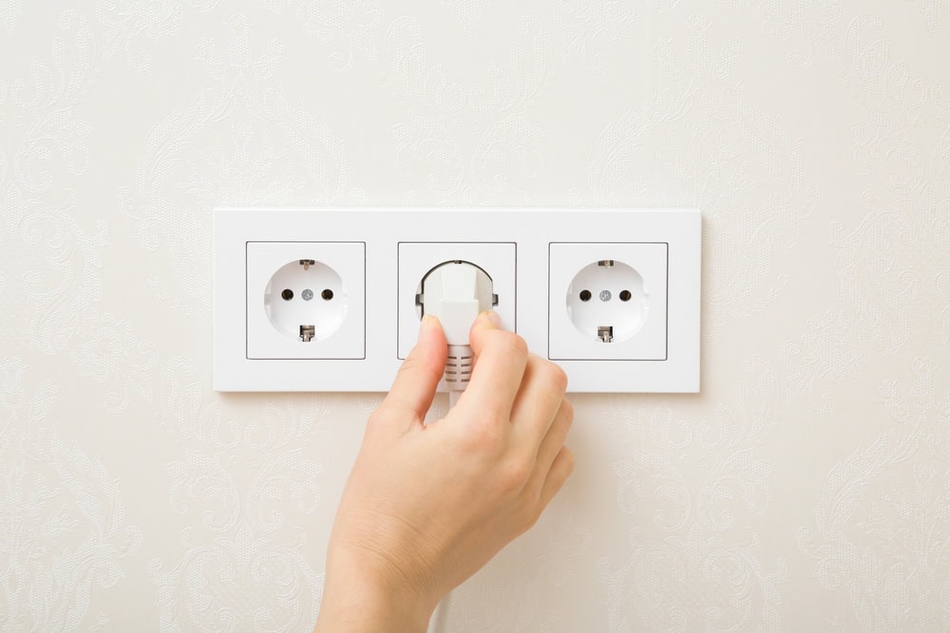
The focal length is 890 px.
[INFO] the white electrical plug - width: 1.2 in
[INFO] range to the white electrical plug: 15.5 in
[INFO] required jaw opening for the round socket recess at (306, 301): 1.6 in
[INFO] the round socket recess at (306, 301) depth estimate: 16.6 in
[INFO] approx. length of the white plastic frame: 8.8 in
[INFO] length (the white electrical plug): 2.3 in
